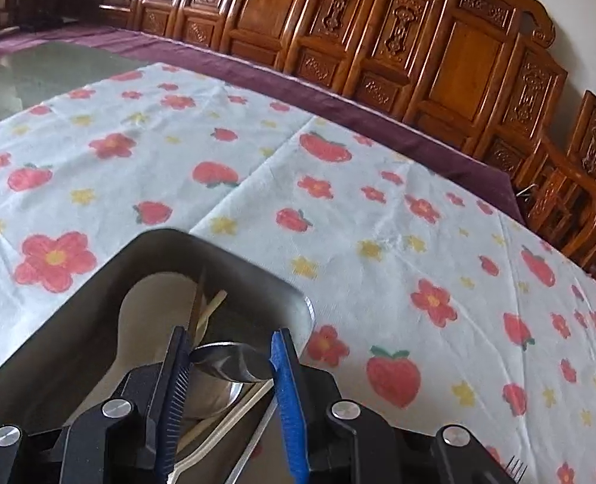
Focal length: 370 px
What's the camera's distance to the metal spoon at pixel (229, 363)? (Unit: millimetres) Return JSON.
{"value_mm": 118}

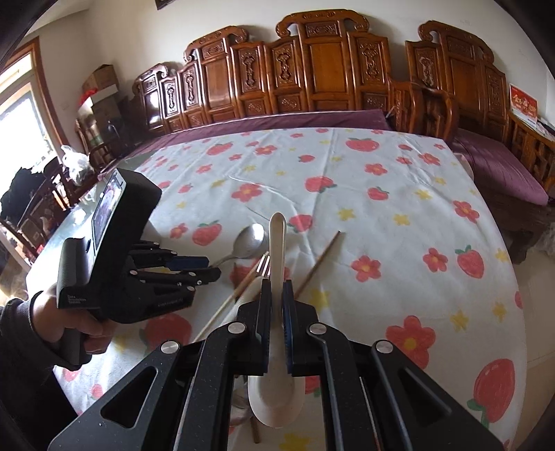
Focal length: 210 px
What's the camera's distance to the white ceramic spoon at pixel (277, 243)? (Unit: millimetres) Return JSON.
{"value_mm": 154}

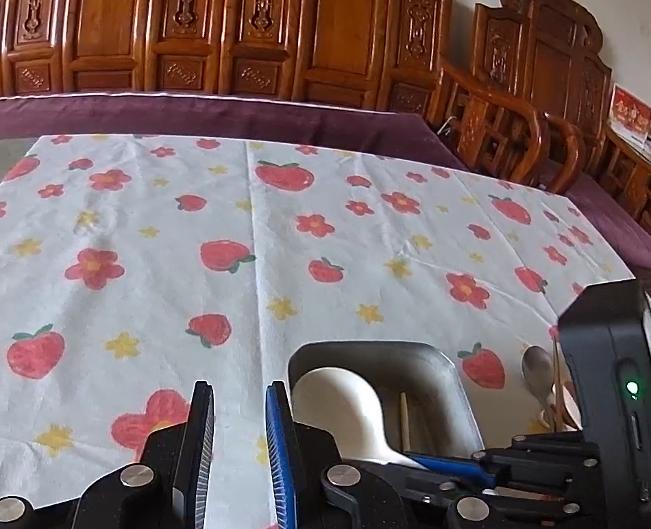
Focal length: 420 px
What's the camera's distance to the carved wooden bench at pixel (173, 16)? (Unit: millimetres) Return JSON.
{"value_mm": 1014}

